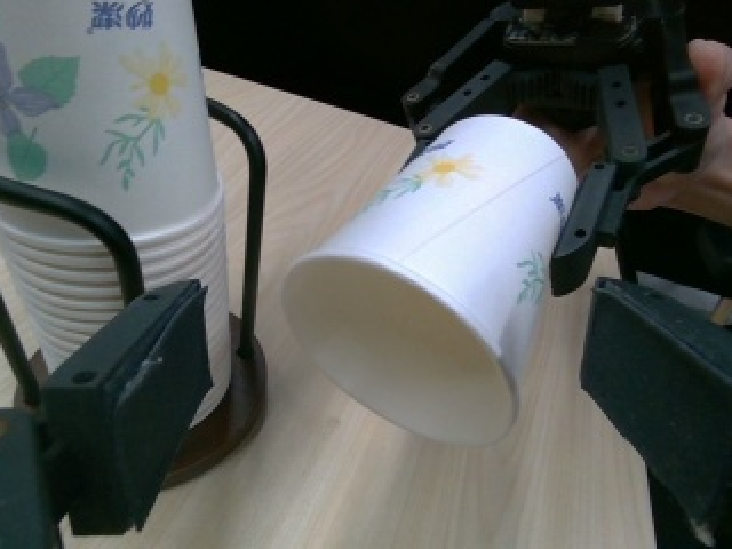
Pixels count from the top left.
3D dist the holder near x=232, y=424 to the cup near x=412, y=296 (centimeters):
14.1
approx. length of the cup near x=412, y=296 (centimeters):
9.3
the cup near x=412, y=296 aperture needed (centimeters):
5.7
